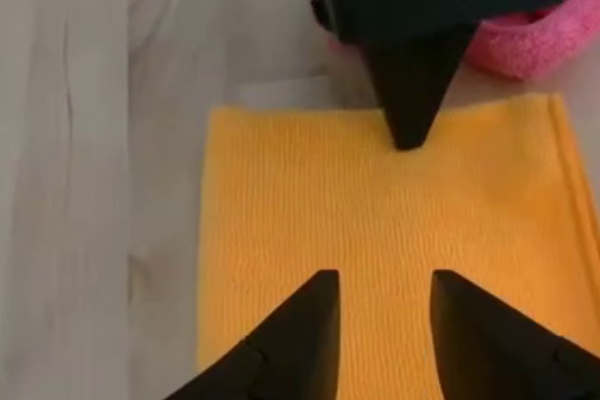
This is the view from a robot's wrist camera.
(1) Which half, bottom or top, does the pink towel @ (524, 43) occupy after the frame is given a three-quarter turn anticlockwise?
a: top b: bottom
Solution: b
(2) Starting from the middle of the photo, should the arm slide left or right to touch the yellow towel @ (472, 207)?
a: left b: right
Solution: b
